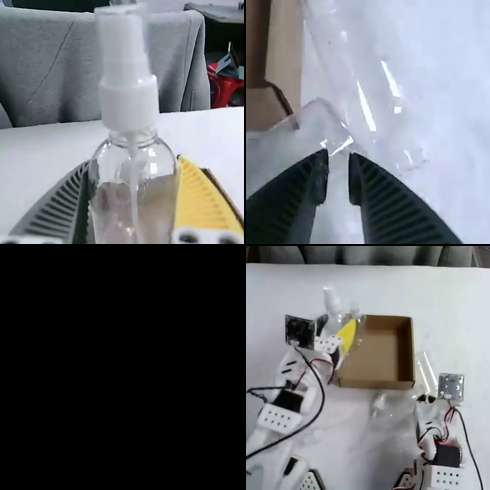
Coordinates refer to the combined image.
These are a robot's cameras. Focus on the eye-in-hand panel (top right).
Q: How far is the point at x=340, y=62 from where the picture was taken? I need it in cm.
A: 19.9cm.
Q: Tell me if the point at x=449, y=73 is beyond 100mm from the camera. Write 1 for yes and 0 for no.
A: 1
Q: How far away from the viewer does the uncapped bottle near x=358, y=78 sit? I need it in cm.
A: 19.8cm.
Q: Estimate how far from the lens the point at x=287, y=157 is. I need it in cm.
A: 17.1cm.
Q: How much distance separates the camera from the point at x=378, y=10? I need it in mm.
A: 216mm.
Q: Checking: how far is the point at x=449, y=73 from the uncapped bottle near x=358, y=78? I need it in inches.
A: 2.1in.
